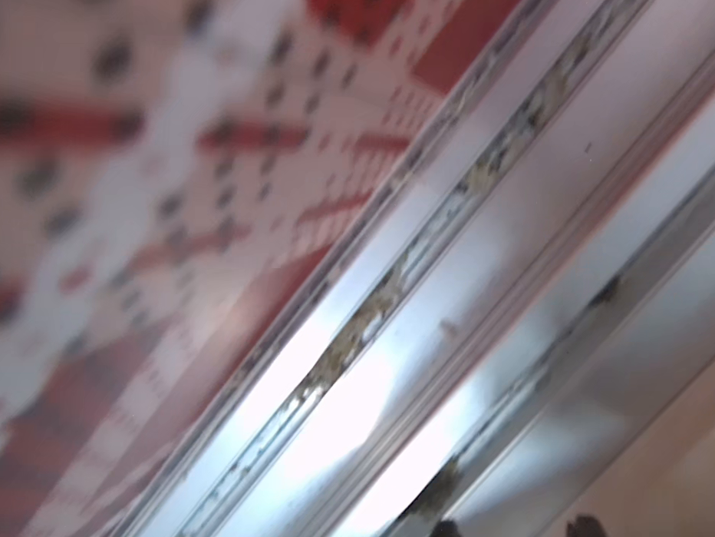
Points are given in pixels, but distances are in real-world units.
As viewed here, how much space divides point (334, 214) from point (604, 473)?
3.25 inches

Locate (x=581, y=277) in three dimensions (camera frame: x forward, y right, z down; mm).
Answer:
(103, 48, 2)

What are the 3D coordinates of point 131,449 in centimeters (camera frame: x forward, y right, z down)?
(13.2, -4.6, 3.7)

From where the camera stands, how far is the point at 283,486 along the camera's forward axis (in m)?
0.17

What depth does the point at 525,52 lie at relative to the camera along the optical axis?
4.98 inches

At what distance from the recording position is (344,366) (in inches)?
6.30

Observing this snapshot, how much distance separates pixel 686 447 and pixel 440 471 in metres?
0.06

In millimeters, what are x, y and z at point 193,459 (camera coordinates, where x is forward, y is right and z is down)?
(181, -46, 55)

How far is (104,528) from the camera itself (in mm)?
176

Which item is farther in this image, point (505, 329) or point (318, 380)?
point (318, 380)

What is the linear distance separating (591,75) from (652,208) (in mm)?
43

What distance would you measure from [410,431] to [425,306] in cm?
3.4

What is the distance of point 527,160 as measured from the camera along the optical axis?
0.427ft

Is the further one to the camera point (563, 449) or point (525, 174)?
point (525, 174)

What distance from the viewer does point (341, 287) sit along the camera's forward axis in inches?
6.08

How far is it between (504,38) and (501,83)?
1.0 centimetres

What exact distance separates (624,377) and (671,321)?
0.61 inches

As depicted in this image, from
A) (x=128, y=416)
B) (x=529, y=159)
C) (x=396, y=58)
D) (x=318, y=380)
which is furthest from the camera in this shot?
(x=318, y=380)

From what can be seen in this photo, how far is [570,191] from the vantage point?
12.5 cm

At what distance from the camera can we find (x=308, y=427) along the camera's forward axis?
16.6cm

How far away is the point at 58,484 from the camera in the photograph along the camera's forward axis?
0.10 metres

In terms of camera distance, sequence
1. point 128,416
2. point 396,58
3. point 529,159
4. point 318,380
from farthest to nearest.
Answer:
1. point 318,380
2. point 529,159
3. point 128,416
4. point 396,58
